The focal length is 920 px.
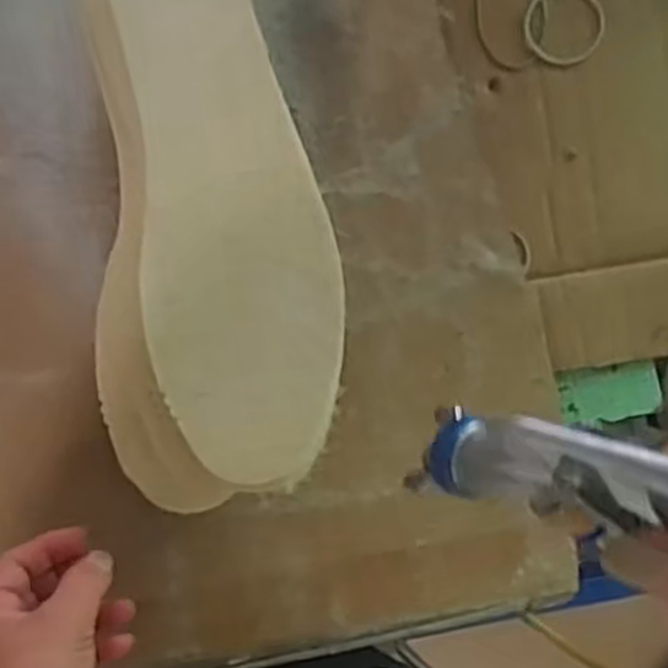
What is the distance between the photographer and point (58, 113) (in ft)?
1.758

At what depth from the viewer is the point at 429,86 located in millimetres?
571

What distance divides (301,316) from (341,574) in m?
0.173

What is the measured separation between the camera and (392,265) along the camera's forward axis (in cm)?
55.6

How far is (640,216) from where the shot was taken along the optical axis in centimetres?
58.8

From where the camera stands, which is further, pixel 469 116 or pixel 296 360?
pixel 469 116

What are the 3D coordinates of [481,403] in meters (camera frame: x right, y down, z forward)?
(0.087, 0.043, 0.552)

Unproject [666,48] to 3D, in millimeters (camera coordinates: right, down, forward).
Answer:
(203, -172, 610)

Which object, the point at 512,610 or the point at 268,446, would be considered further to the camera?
the point at 512,610

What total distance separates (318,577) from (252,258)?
0.201m

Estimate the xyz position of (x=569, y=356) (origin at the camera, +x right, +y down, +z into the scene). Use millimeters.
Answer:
(141, 16, 568)

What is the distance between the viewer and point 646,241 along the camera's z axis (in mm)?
587

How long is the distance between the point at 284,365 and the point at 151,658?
0.660ft

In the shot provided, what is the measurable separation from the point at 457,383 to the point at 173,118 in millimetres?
224

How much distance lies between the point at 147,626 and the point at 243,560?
0.068 m

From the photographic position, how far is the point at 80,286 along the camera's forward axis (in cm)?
52.6

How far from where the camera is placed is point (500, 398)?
21.82 inches

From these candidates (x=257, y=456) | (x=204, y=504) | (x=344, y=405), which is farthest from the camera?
(x=344, y=405)

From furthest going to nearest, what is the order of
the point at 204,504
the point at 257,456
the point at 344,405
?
the point at 344,405, the point at 204,504, the point at 257,456

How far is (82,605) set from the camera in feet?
1.308

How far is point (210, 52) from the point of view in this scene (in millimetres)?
455

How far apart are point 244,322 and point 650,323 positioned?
0.875 feet

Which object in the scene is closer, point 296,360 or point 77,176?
point 296,360
